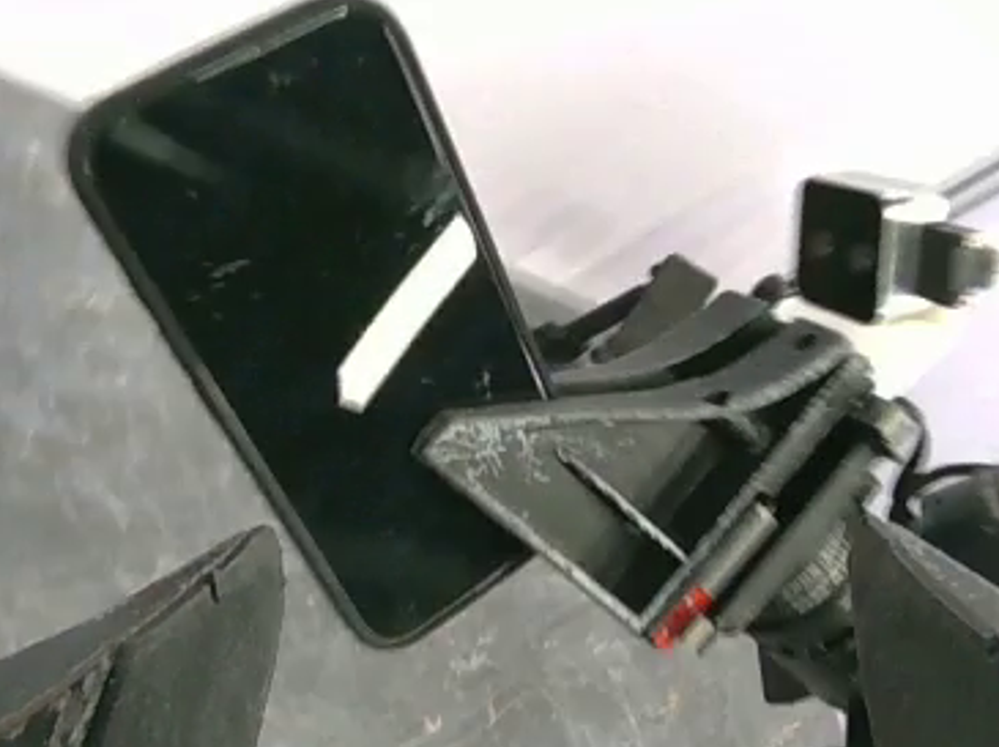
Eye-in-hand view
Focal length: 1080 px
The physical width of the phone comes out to 2.9 inches.
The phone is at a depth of 8.7 inches.
